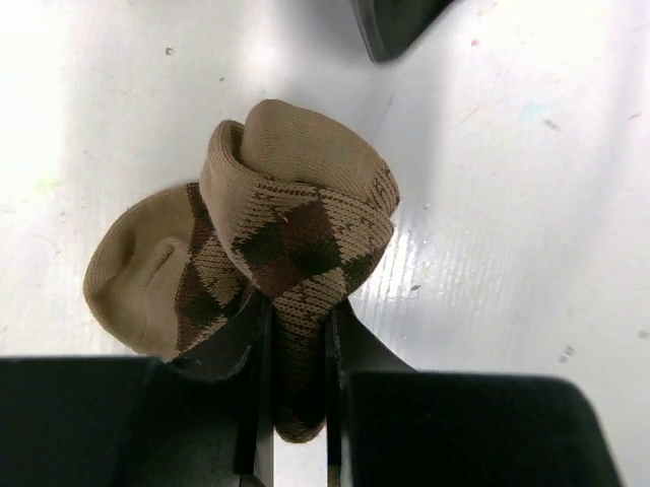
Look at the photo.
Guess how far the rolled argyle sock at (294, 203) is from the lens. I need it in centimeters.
10.8
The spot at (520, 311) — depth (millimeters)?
187
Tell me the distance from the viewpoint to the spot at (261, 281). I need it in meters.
0.114
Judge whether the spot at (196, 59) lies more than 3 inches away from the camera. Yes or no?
yes
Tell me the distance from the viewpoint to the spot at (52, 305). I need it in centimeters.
16.2
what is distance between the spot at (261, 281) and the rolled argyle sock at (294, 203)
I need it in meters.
0.025
